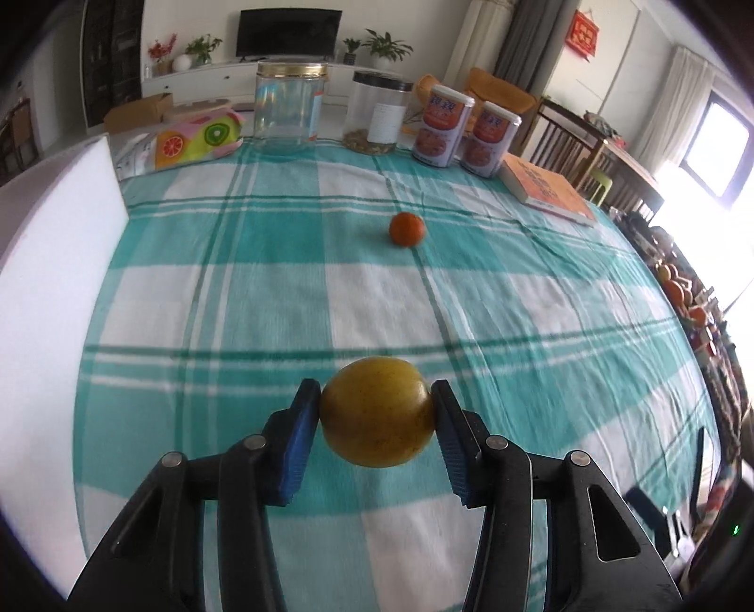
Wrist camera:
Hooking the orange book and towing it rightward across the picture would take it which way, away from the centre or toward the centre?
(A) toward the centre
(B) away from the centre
B
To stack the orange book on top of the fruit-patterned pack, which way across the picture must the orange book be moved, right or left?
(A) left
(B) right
A
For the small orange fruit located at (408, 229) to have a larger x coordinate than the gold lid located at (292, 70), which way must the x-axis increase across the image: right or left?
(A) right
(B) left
A
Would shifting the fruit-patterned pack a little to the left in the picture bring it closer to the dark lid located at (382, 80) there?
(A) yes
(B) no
B
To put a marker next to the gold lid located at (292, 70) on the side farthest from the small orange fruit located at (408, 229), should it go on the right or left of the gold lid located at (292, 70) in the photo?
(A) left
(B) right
A
